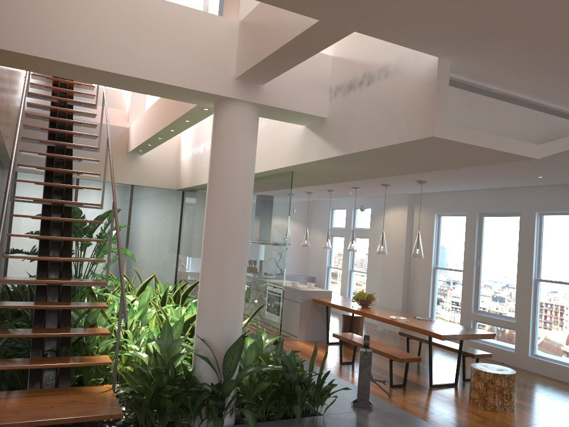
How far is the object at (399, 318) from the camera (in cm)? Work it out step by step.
Opposite edges: (389, 317), (407, 318)
Real span ≈ 23.3 cm
Span in pixels = √((407 - 389)² + (318 - 317)²) = 18 px
Focal length ≈ 490 px
Depth = focal length · real span / span in pixels = 490 · 23.3 / 18 = 634.3 cm
